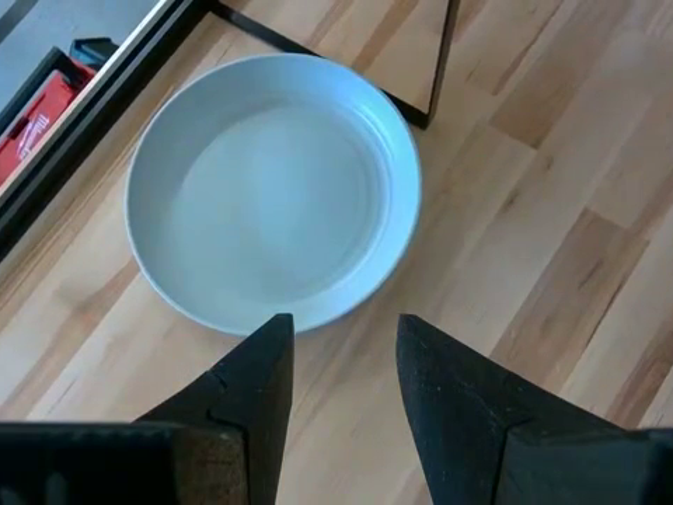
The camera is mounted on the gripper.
**Question:** depth from camera for point column 426, row 169
**Answer:** Around 320 millimeters.

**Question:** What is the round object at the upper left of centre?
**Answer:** It is a shallow plate.

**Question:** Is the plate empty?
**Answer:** Yes, the plate is empty.

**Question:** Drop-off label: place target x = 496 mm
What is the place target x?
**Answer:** The place target x is 496 mm.

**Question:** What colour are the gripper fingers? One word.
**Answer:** Black

